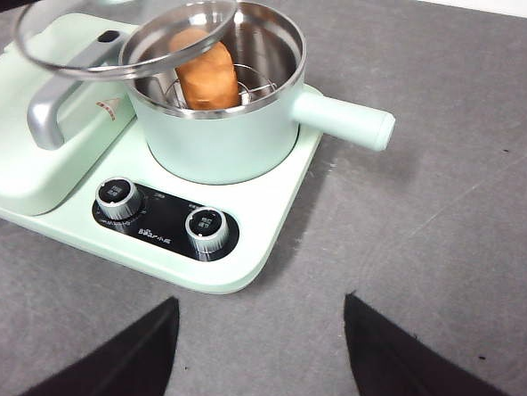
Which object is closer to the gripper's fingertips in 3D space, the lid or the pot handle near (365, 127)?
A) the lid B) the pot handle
B)
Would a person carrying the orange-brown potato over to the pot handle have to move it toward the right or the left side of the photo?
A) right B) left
A)
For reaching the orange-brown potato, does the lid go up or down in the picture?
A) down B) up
A)
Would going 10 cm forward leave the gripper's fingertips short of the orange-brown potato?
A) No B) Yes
B)
